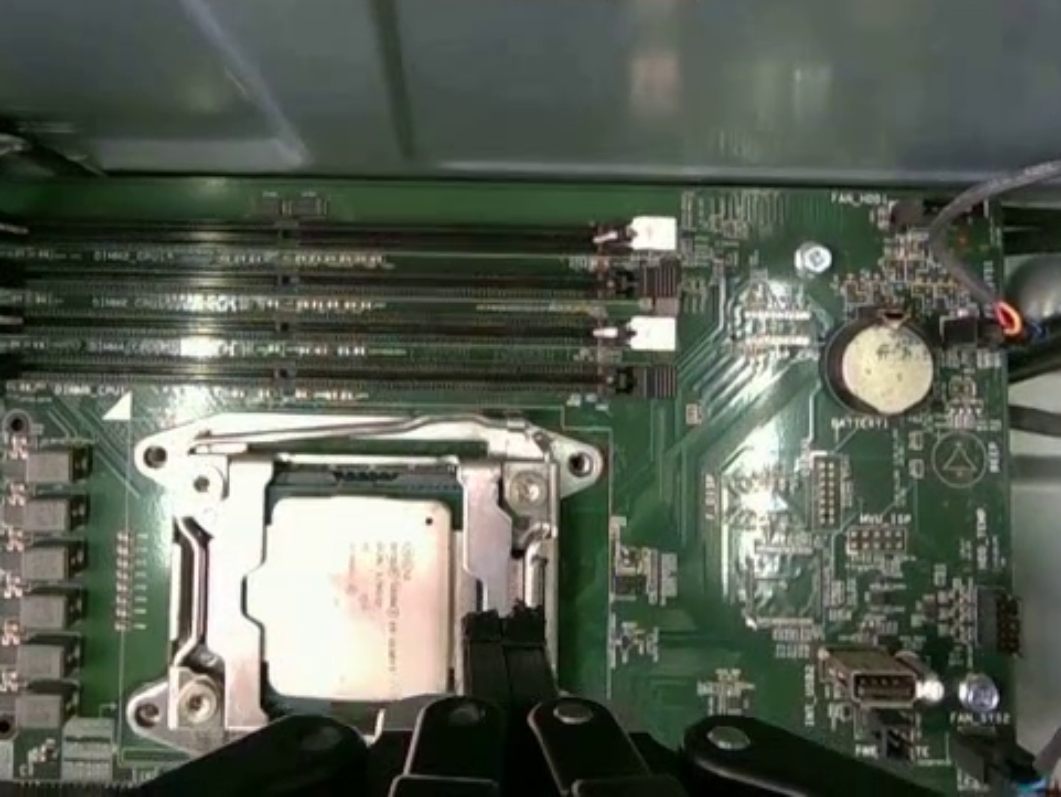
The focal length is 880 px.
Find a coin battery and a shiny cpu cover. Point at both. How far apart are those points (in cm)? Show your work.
Coin battery: pixel (887, 365), depth ~ 18.8 cm
Shiny cpu cover: pixel (360, 594), depth ~ 18.5 cm
Offset across the image ~ 12.4 cm
Depth offset = 18.8 - 18.5 = 0.3 cm
Straight-line distance = sqrt(offset across the image**2 + depth offset**2) = sqrt(12.4**2 + 0.3**2) = 12.4 cm
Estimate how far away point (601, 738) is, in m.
0.107
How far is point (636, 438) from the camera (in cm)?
19.4
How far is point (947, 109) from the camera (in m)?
0.137
